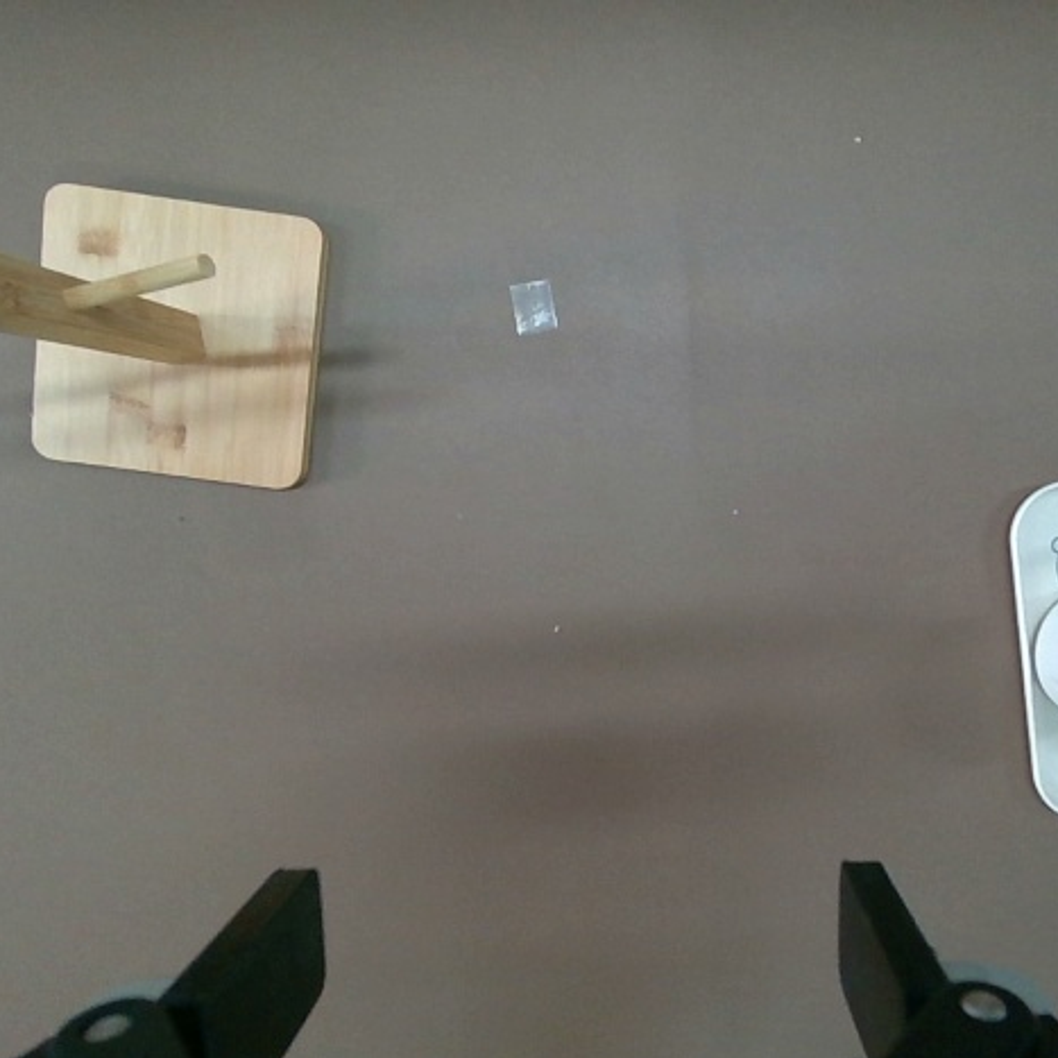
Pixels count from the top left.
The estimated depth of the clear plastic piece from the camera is 52.3cm.
